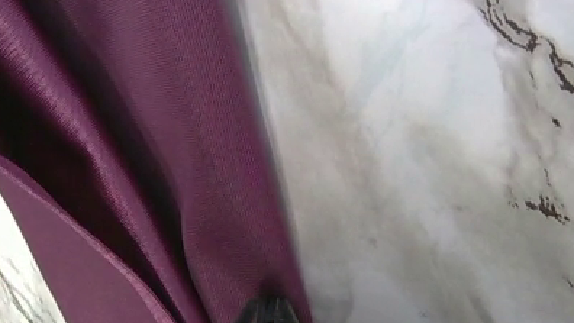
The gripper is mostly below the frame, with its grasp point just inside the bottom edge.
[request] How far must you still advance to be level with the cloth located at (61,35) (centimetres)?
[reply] Approx. 5.9 cm.
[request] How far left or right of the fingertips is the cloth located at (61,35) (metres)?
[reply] 0.056 m left.
